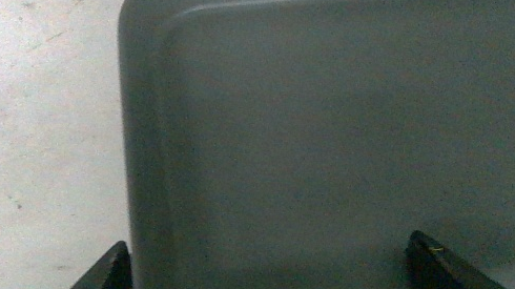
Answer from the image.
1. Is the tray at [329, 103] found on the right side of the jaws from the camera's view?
yes
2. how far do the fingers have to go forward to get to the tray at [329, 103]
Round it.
2 in
